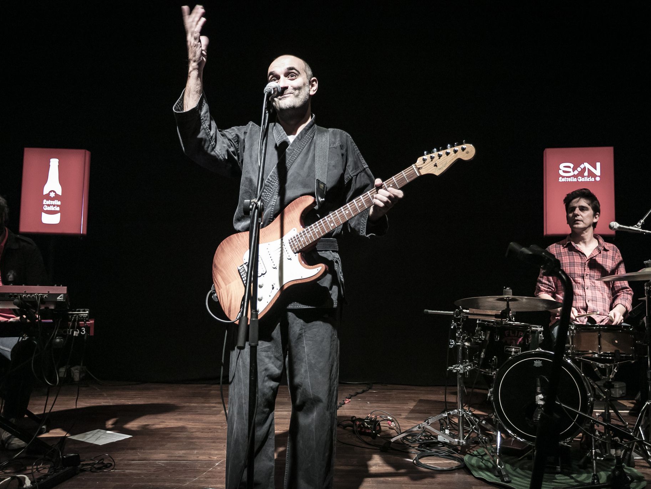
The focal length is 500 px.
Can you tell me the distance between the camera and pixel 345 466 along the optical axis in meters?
2.72

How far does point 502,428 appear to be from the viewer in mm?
3491

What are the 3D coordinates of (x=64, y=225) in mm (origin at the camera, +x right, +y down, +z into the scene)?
(-2519, -188, 4781)

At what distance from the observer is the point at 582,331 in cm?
290

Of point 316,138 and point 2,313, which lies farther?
point 2,313

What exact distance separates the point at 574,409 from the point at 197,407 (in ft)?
9.57

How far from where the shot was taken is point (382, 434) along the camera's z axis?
3.42m

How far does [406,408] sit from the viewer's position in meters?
4.22

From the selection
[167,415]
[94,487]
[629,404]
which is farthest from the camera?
[629,404]

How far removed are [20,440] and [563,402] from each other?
3.20 m

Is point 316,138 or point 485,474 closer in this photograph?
point 316,138

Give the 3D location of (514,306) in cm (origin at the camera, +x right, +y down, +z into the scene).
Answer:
(116, 38, 305)

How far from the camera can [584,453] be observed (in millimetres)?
3073

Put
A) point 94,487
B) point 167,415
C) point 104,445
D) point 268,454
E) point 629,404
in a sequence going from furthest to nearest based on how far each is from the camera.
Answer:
point 629,404, point 167,415, point 104,445, point 94,487, point 268,454

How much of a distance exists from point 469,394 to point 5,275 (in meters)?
3.90

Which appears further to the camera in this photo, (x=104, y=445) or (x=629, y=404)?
(x=629, y=404)

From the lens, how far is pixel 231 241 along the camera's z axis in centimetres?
189

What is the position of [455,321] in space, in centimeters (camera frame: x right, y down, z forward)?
(88, 52, 334)

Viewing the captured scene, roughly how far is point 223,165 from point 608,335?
2.36 meters

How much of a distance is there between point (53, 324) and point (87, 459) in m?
0.79

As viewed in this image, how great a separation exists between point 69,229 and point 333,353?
3893mm

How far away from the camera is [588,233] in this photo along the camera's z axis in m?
3.79

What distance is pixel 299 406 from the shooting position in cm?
182
